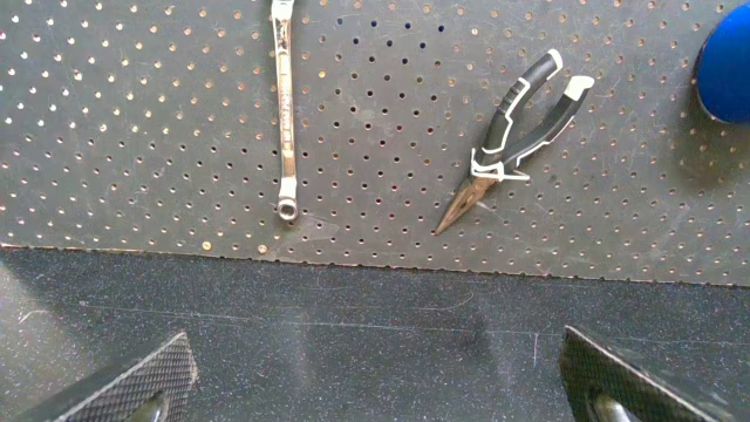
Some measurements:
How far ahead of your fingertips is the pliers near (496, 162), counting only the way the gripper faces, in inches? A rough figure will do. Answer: About 9 inches.
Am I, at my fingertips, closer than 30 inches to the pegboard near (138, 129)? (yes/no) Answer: Yes
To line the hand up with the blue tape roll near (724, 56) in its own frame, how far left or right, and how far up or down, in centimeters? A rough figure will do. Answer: You'd move 25 centimeters to the right and 5 centimeters up.
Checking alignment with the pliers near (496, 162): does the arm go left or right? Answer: For the pliers near (496, 162), it's right.
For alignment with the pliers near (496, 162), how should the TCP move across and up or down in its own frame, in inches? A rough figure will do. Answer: The alignment correction needed for the pliers near (496, 162) in the end effector's frame is 3 inches to the right and 1 inch down.
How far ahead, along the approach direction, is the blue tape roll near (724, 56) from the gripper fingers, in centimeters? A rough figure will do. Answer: Still 25 centimeters.
